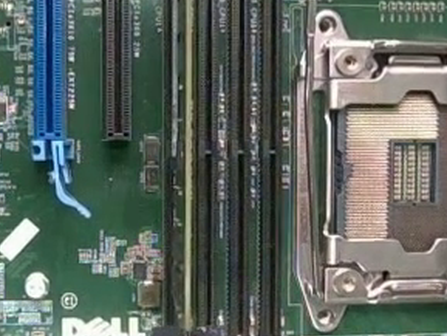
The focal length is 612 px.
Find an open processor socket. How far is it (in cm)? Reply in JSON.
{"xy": [415, 168], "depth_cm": 19.6}
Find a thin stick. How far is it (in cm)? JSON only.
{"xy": [189, 90], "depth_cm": 19.1}
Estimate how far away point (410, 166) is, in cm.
19.6
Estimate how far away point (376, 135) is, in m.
0.194
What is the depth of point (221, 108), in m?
0.193
